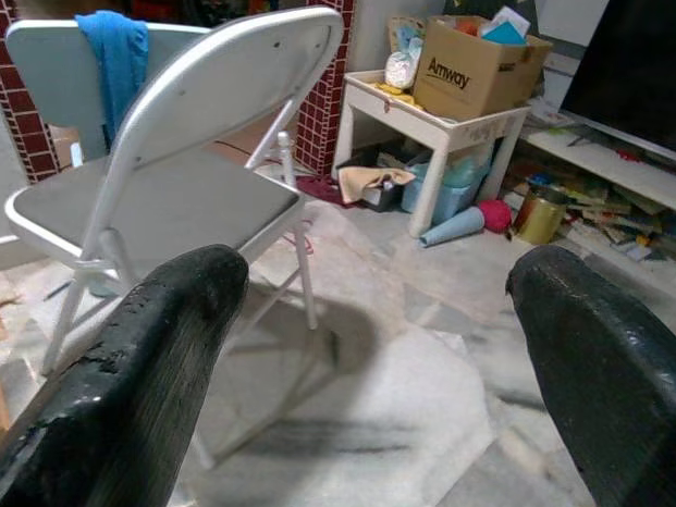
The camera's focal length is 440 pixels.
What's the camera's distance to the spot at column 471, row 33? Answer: 1.368m
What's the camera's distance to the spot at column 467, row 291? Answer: 1.251m
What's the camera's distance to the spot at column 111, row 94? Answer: 0.814m
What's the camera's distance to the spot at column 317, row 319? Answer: 1.111m
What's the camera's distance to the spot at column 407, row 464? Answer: 0.855m
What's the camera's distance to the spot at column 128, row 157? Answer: 0.458m
